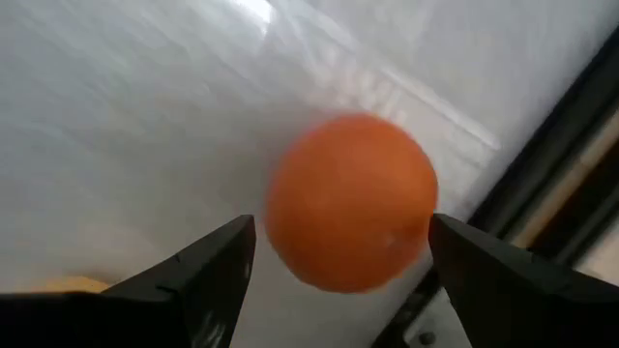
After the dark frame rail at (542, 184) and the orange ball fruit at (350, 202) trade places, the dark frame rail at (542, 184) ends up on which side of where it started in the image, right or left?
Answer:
Left
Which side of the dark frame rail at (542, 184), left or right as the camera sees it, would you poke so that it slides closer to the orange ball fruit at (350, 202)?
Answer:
Right
